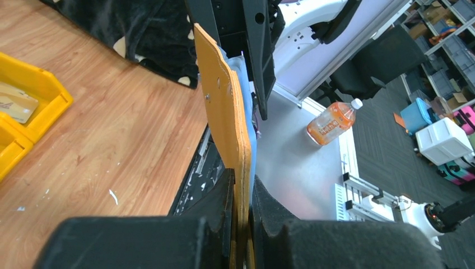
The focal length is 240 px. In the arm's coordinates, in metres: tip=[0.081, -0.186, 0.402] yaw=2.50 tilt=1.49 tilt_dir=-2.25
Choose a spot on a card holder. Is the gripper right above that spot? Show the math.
Card holder: pixel (224, 112)
Going straight down, the gripper lands at: (142, 254)
Offset right in the image ≈ -0.023 m (measured parallel to the ground, though from here the point appears right of the landing spot)
Offset up in the image ≈ 0.016 m
Image right, in the arm's axes = (cos(yaw), sin(yaw)) = (cos(2.50), sin(2.50)) = (-0.801, 0.598)
Image up, in the arm's axes = (-sin(yaw), cos(yaw)) = (-0.598, -0.801)
Move = offset right * image right + offset up * image up = -0.023 * (-0.801, 0.598) + 0.016 * (-0.598, -0.801) = (0.009, -0.027) m
New position = tip + move = (0.081, -0.186) + (0.009, -0.027) = (0.090, -0.213) m
Length of the move = sqrt(0.009^2 + (-0.027)^2) = 0.028 m
Lined up (within 0.02 m)? 0.028 >= 0.02, so no
